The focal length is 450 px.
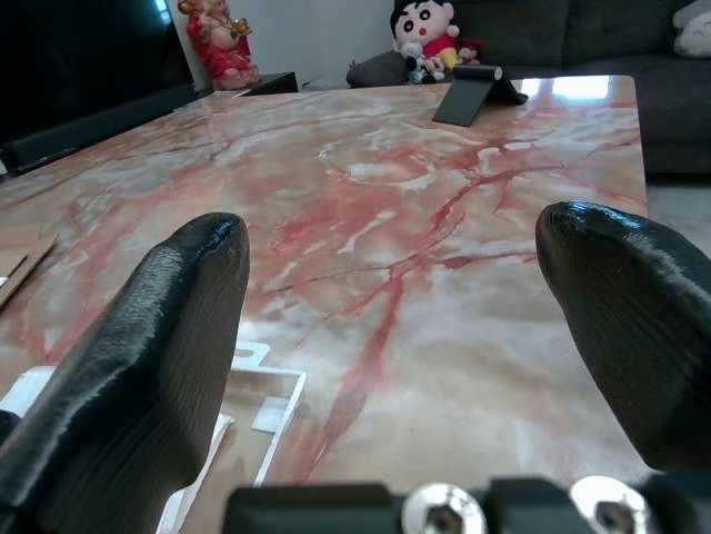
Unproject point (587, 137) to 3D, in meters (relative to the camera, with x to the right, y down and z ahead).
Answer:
(0.249, -0.133, 0.474)

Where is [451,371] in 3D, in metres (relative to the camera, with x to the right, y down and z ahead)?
(0.053, 0.056, 0.238)

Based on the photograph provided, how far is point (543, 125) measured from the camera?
0.524 meters

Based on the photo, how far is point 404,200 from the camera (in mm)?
414

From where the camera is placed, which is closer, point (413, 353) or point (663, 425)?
point (663, 425)

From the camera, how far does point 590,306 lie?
82mm

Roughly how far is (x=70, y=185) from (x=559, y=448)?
682 mm

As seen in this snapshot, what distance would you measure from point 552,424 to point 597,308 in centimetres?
14.6

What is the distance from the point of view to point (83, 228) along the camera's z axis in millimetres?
484

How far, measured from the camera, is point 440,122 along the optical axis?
1.938 ft

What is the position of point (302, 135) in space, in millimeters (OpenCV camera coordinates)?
(-70, -184, 649)

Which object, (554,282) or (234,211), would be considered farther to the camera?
(234,211)

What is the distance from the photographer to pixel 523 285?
28.7 centimetres

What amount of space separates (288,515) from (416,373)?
0.652 ft

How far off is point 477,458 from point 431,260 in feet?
0.513

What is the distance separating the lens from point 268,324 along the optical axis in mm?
293

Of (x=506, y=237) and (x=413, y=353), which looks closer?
(x=413, y=353)

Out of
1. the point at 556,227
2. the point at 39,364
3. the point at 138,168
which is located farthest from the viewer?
the point at 138,168

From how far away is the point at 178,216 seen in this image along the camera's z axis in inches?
18.43

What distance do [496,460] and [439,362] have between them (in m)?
0.061

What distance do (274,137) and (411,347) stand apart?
0.489 meters

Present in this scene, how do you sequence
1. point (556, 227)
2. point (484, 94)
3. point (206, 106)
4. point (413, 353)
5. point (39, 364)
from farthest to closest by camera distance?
point (206, 106) → point (484, 94) → point (39, 364) → point (413, 353) → point (556, 227)

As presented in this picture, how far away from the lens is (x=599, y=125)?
1.641ft
